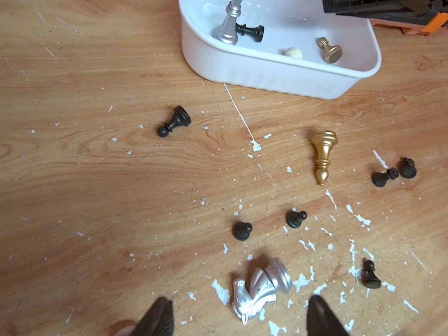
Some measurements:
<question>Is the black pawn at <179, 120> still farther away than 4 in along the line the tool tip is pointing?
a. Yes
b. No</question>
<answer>a.</answer>
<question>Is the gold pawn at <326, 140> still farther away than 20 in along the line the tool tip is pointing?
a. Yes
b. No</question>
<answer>b.</answer>
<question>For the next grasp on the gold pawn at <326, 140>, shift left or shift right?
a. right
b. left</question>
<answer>a.</answer>
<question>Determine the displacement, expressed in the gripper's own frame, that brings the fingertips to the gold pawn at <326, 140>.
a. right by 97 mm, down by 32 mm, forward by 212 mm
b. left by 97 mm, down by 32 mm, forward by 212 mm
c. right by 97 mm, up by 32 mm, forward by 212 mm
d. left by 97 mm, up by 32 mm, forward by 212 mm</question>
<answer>a.</answer>
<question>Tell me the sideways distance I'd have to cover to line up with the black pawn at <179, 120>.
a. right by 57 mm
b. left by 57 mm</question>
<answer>b.</answer>
